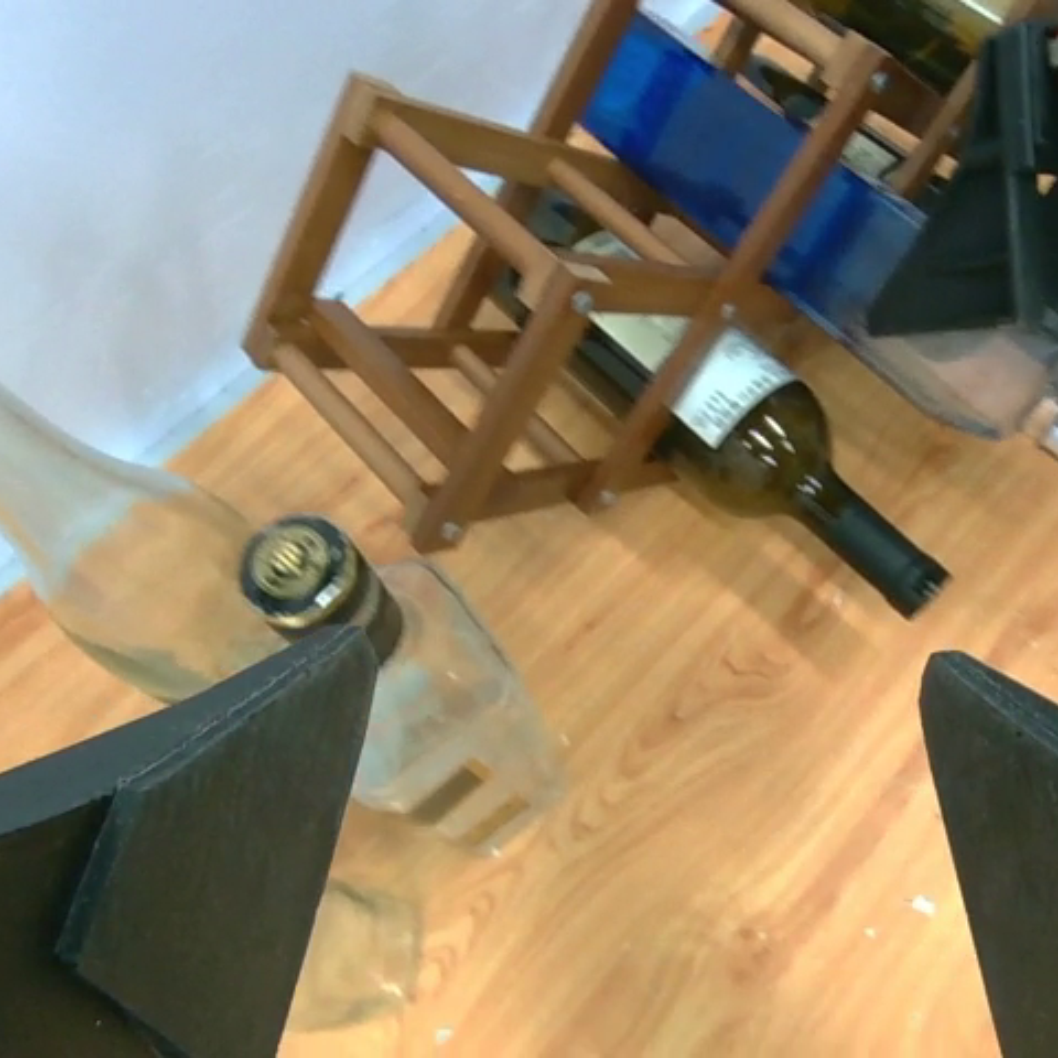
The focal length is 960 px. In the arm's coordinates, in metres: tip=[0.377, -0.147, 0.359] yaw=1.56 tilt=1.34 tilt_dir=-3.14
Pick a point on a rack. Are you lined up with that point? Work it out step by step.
Rack: pixel (424, 166)
Where the gripper would land, going straight down: (688, 896)
Gap right in the picture ~ -0.088 m
Gap up in the picture ~ 0.220 m
Picture right, in the arm's axes = (cos(yaw), sin(yaw)) = (cos(1.56), sin(1.56)) = (0.011, 1.000)
Picture up, in the arm's axes = (-sin(yaw), cos(yaw)) = (-1.000, 0.011)
Move = gap right * picture right + gap up * picture up = -0.088 * (0.011, 1.000) + 0.220 * (-1.000, 0.011) = (-0.221, -0.086) m
New position = tip + move = (0.377, -0.147) + (-0.221, -0.086) = (0.156, -0.233) m
Length of the move = sqrt((-0.221)**2 + (-0.086)**2) = 0.237 m
Lined up (within 0.02 m)? 0.237 >= 0.02, so no
